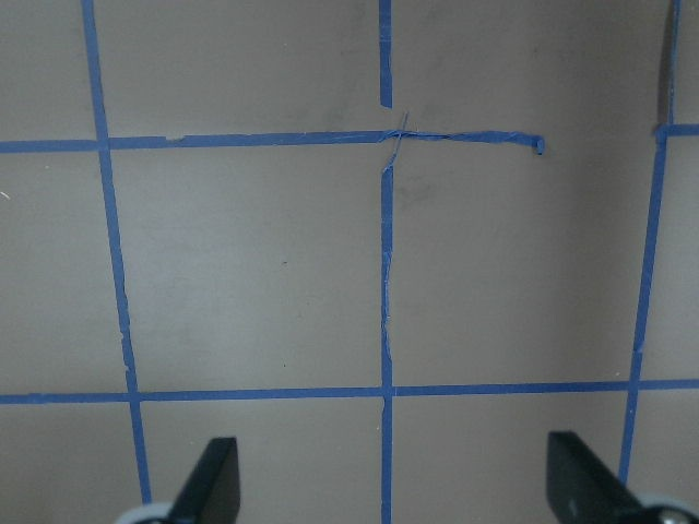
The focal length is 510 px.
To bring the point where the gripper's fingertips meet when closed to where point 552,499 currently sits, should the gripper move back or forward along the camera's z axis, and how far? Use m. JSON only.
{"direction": "back", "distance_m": 0.018}

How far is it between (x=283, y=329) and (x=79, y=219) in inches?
8.21

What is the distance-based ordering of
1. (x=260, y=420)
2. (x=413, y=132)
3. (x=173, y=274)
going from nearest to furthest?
1. (x=413, y=132)
2. (x=173, y=274)
3. (x=260, y=420)

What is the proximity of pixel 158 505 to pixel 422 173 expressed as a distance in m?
0.430

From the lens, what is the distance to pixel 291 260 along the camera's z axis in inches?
18.30

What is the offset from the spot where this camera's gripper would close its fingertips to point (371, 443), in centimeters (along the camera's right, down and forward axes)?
(0.9, 12.3, 34.9)

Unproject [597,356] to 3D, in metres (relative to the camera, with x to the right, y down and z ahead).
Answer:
(0.238, 0.089, 0.488)

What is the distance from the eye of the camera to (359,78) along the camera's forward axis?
1.405 feet

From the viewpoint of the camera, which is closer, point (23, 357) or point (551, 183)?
point (551, 183)

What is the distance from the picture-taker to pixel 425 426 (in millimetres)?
505

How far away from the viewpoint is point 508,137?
1.444ft

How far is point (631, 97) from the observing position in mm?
432

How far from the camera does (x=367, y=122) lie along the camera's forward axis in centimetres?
43.7

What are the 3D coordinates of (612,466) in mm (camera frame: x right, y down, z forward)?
(267, 208, 516)

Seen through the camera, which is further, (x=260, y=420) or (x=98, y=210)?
(x=260, y=420)

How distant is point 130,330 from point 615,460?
499 millimetres

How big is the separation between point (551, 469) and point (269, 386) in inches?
15.04

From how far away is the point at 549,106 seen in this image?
0.434 m

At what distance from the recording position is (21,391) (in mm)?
494

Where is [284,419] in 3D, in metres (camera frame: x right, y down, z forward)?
(-0.066, 0.155, 0.503)

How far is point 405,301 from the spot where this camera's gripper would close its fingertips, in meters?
0.317

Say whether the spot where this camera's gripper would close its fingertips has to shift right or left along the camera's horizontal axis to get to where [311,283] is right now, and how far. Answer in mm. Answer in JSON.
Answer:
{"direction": "left", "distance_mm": 49}

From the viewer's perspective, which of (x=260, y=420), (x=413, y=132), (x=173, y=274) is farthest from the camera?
(x=260, y=420)

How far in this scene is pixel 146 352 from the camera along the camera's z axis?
48.5cm

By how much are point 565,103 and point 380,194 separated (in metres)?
0.175

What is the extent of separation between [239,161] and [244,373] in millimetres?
202

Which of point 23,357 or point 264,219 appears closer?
point 264,219
